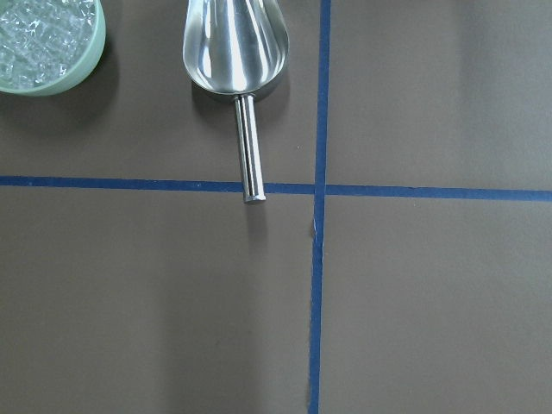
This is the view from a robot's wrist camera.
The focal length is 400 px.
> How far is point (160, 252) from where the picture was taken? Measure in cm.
38.8 centimetres.
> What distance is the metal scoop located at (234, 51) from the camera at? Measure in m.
0.373 metres.
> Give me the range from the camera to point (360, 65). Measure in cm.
39.2 centimetres.
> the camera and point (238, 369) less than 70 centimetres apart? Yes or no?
Yes.
